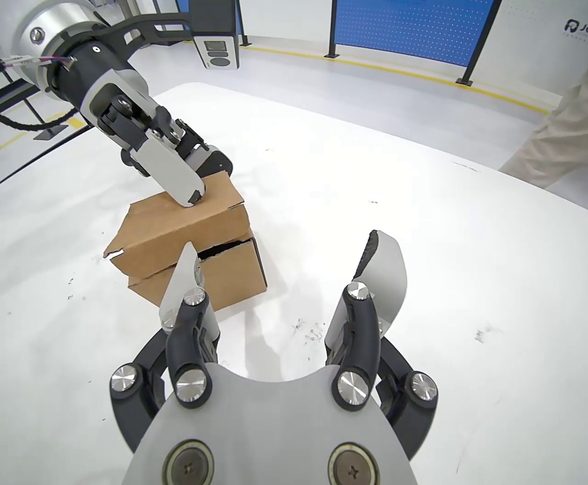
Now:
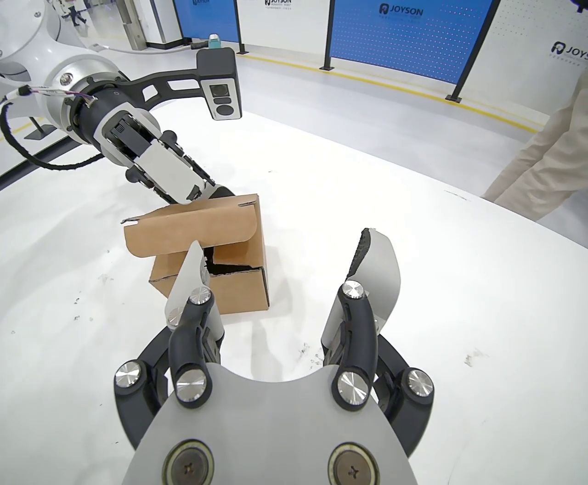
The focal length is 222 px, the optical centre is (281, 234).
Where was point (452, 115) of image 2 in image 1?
[463, 99]
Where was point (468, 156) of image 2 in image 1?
[481, 141]
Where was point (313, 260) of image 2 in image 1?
[312, 238]
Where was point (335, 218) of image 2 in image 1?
[336, 195]
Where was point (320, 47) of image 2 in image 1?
[324, 34]
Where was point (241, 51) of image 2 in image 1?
[244, 43]
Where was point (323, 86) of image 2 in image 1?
[329, 74]
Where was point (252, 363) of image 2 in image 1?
[247, 341]
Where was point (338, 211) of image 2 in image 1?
[339, 189]
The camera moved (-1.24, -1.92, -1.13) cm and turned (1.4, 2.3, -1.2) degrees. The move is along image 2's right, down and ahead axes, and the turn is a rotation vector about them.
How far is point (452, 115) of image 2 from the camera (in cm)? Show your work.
Same point in image 1: (463, 99)
Lens distortion: too large to triangulate
Depth ≈ 175.9 cm
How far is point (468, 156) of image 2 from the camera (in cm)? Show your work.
Same point in image 1: (481, 141)
Lens distortion: too large to triangulate
Depth ≈ 142.0 cm
